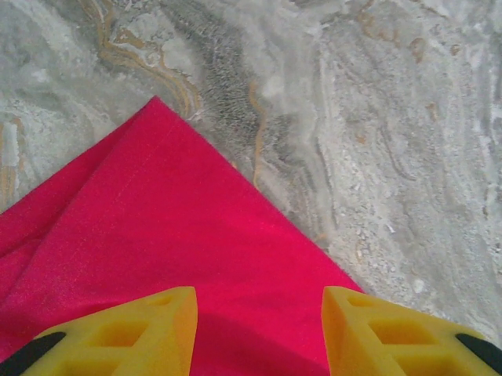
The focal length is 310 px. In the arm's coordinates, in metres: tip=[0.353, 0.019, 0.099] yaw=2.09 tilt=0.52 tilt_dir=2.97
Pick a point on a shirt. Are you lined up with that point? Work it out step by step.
Shirt: pixel (157, 235)
Spot straight below the gripper: (211, 248)
Error right in the picture ≈ -0.026 m
Error up in the picture ≈ 0.009 m
Picture right, in the arm's axes = (cos(yaw), sin(yaw)) = (cos(2.09), sin(2.09)) = (-0.496, 0.868)
Picture up, in the arm's axes = (-sin(yaw), cos(yaw)) = (-0.868, -0.496)
Move = error right × picture right + error up × picture up = -0.026 × (-0.496, 0.868) + 0.009 × (-0.868, -0.496) = (0.005, -0.027) m
Target = tip + move = (0.353, 0.019) + (0.005, -0.027) = (0.358, -0.008) m
Distance to move = √(0.005² + (-0.027)²) = 0.027 m
Lined up (within 0.02 m)? 0.027 ≥ 0.02, so no
